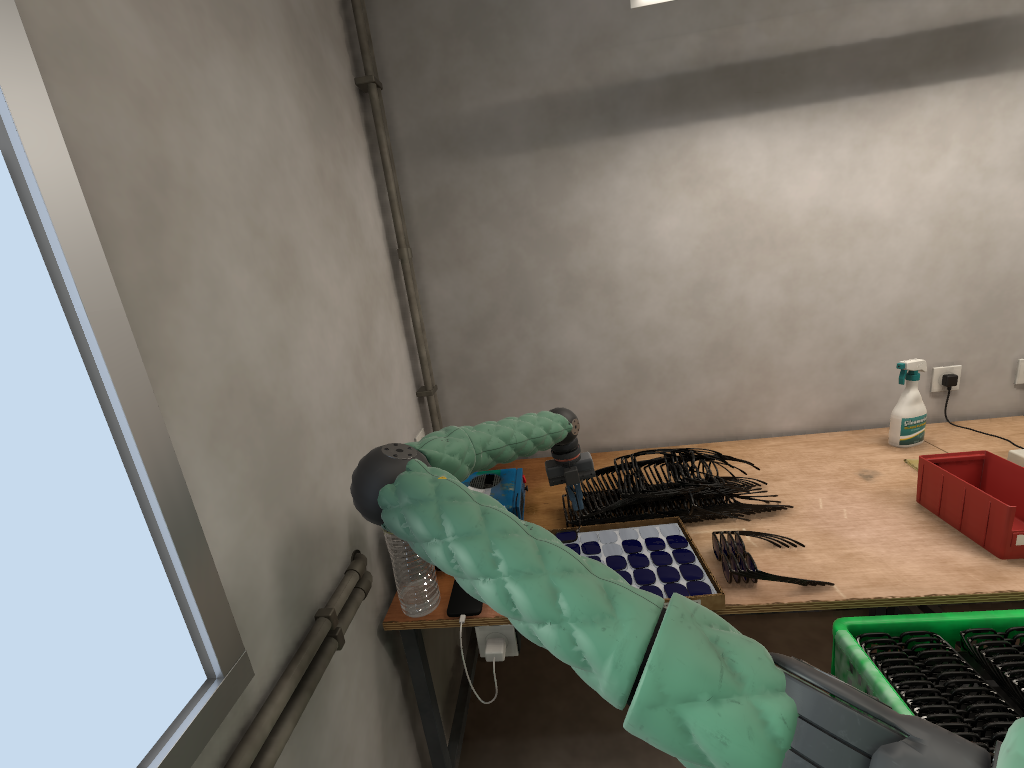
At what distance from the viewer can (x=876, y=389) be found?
1.53m

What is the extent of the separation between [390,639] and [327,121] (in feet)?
3.92

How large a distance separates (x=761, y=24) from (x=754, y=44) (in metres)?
0.05

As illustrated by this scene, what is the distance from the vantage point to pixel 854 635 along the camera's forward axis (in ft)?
2.88

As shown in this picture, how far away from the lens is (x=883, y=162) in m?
1.35

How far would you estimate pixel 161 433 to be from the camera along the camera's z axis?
49.2cm

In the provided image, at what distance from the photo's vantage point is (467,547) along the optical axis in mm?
529

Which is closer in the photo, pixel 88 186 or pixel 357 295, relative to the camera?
pixel 88 186

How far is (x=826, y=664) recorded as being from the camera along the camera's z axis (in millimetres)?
1571

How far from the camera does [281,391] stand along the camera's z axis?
76.5 cm

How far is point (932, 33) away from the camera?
49.44 inches

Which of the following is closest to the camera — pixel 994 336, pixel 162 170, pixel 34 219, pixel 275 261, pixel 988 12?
pixel 34 219

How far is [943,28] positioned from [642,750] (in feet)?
7.23

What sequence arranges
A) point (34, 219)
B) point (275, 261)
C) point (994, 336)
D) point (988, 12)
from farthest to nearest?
1. point (994, 336)
2. point (988, 12)
3. point (275, 261)
4. point (34, 219)

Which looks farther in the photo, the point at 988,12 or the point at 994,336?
the point at 994,336

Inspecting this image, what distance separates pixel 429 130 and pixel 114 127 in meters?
1.05

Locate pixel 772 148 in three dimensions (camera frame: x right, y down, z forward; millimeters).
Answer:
(767, -693, 1361)

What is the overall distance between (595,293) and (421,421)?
2.302ft

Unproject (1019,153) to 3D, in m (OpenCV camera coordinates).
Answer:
(1.445, -0.656, 1.317)

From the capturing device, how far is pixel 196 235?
2.021 feet

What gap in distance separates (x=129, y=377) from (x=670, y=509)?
1191 mm

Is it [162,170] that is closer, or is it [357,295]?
[162,170]

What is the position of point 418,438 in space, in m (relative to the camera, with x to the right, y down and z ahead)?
(-0.284, 0.165, 1.404)
